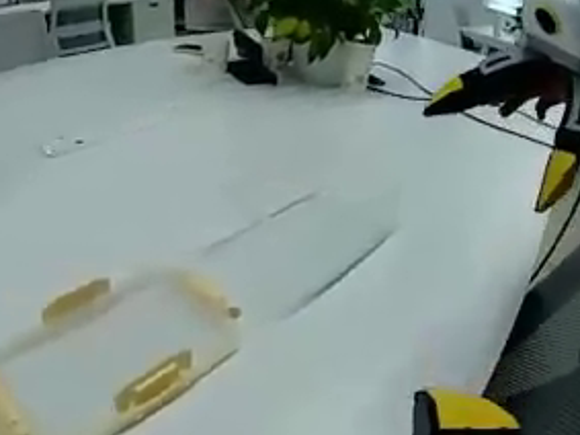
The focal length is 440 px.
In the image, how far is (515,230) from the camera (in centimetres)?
51.4

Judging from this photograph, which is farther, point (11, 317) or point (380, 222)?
point (380, 222)

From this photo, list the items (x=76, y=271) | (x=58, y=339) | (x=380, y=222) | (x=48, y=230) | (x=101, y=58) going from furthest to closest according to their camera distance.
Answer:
(x=101, y=58) → (x=380, y=222) → (x=48, y=230) → (x=76, y=271) → (x=58, y=339)

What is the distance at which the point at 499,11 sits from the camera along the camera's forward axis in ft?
14.09

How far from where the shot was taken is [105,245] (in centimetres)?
38.8

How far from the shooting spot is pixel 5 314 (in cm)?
29.0

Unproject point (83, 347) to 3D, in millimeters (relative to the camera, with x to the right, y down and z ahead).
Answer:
(-147, 99, 283)

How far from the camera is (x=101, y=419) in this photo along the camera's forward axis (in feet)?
0.78

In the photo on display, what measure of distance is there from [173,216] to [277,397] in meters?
0.24

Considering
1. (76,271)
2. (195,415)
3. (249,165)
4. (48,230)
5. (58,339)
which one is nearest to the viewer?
(195,415)

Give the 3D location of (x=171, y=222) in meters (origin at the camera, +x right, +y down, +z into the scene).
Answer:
(-0.122, 0.006, 0.436)

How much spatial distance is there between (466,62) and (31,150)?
1.51 m

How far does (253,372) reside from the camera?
298mm

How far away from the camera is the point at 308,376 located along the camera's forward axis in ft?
0.99

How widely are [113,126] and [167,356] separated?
46.0 centimetres

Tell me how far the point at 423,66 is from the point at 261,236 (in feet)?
3.52

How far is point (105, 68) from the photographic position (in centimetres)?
93.5

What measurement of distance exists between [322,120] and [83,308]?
546 millimetres

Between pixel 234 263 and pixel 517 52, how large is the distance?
0.33 meters

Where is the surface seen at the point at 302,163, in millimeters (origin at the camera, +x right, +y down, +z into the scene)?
(18, -73, 593)

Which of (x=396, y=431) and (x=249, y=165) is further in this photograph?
(x=249, y=165)

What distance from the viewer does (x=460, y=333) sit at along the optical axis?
35.7 cm
